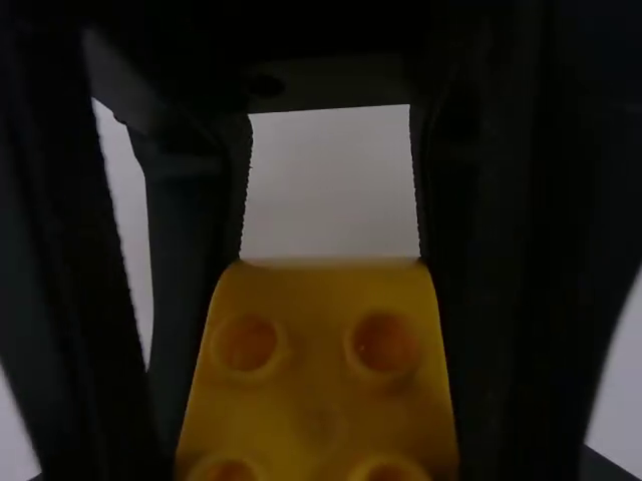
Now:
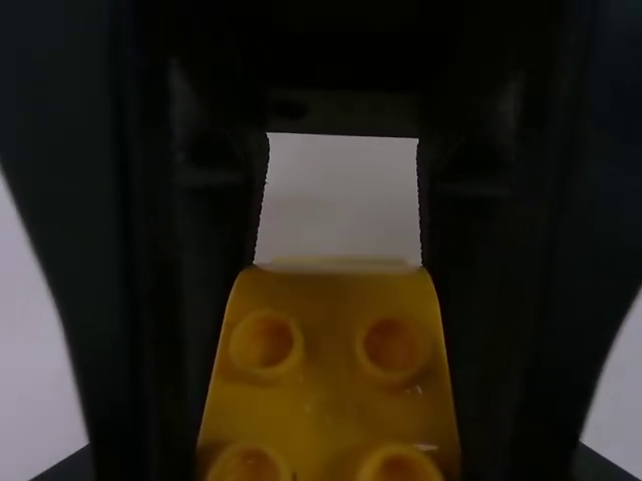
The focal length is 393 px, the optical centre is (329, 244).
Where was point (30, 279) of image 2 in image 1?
out of view
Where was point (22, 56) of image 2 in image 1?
out of view
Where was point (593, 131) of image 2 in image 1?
moved
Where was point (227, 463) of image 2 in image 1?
on the gripper
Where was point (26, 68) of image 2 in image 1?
out of view
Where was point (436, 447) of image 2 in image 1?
on the gripper
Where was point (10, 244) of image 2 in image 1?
out of view
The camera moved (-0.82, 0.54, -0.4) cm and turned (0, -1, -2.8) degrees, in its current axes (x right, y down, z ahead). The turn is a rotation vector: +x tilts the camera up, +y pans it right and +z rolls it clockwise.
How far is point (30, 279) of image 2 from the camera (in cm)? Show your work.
In image 1: out of view, so can't triangulate
Estimated depth ~ 13.6 cm
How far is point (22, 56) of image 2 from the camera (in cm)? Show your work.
In image 1: out of view, so can't triangulate
Estimated depth ~ 3.0 cm
